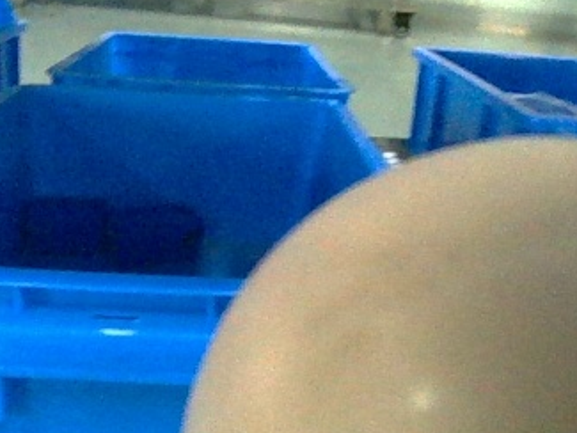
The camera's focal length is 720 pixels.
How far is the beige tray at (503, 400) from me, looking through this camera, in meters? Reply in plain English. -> The distance from the camera to the beige tray at (503, 400) is 0.059 m.
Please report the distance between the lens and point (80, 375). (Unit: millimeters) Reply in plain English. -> Seen from the camera, point (80, 375) lies at a depth of 292 mm.
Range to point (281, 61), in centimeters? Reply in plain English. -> The distance between the lens and point (281, 61) is 103.7 cm.
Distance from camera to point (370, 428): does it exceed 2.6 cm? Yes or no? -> yes
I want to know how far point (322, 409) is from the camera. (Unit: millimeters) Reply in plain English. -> From the viewpoint of this photo, point (322, 409) is 65 mm away.
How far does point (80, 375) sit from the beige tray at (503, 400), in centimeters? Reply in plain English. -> From the beige tray at (503, 400) to point (80, 375) it is 26.1 cm.
